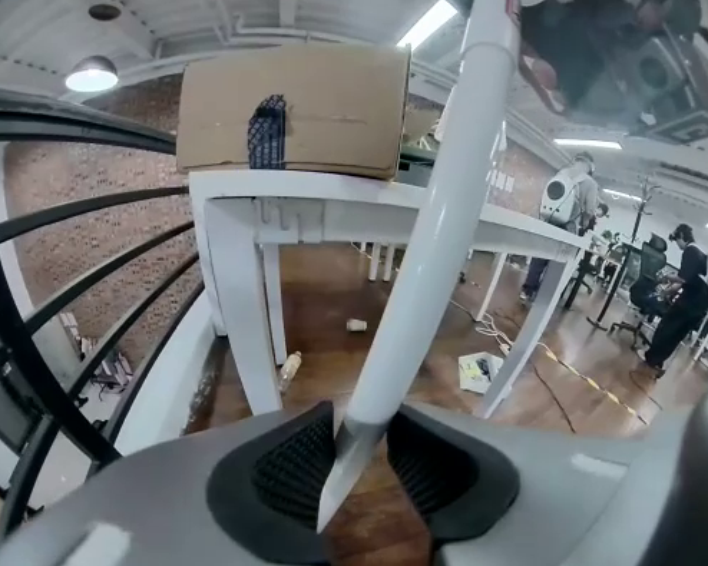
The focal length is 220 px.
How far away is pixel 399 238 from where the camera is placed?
27.6 centimetres

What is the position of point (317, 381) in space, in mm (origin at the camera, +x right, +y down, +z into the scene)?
(-159, 426, 869)

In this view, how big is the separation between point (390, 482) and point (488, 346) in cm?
104.5

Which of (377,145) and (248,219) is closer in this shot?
(377,145)

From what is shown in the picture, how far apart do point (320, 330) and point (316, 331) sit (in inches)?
1.05

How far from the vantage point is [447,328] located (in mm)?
1360

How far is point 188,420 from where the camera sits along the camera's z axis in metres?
0.594

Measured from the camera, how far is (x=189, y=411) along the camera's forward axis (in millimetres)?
627

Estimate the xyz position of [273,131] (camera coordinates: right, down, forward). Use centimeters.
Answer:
(-7.6, -14.6, 17.8)

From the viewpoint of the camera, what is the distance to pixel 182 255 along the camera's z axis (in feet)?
8.923

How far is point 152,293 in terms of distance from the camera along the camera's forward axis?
0.632m

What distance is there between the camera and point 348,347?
1101mm

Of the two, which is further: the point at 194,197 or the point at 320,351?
the point at 320,351

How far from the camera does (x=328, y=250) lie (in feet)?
8.963

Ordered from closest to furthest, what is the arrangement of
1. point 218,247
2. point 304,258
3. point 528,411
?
point 218,247, point 528,411, point 304,258

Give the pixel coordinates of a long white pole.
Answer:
[426, 225]

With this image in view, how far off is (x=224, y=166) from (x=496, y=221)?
0.346 m

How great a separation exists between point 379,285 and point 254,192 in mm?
1723
